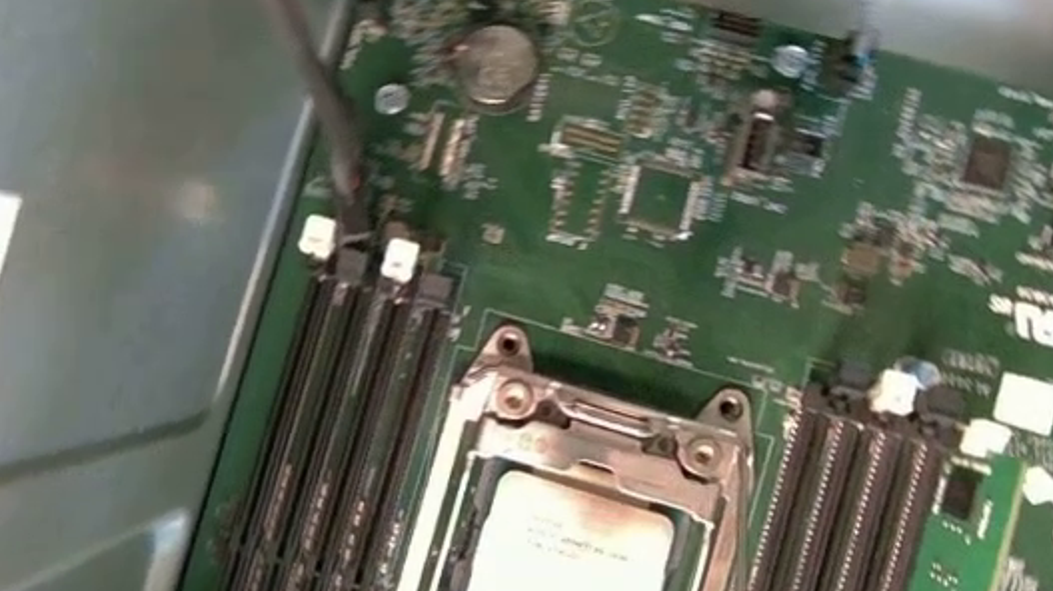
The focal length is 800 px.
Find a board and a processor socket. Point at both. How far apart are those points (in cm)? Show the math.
Board: at (594, 214), depth ≈ 19.9 cm
Processor socket: at (572, 498), depth ≈ 18.6 cm
Difference in the image plane ≈ 6.8 cm
Depth difference = 19.9 - 18.6 = 1.3 cm
Distance = sqrt(difference in the image plane^2 + depth difference^2) = sqrt(6.8^2 + 1.3^2) = 6.9 cm
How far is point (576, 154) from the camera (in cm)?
20.0
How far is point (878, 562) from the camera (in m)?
0.18
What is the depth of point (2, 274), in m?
0.11
